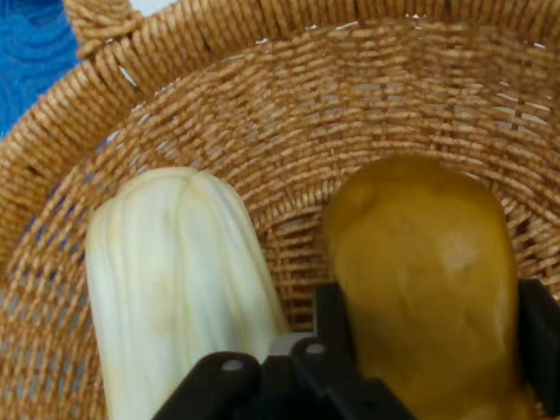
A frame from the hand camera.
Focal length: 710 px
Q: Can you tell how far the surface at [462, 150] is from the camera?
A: Estimated at 0.239 m.
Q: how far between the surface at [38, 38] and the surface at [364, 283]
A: Close to 0.316 m.
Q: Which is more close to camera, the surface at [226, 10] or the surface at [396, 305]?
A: Pretty sure it's the surface at [396, 305].
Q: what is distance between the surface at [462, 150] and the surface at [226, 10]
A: It's about 0.091 m.
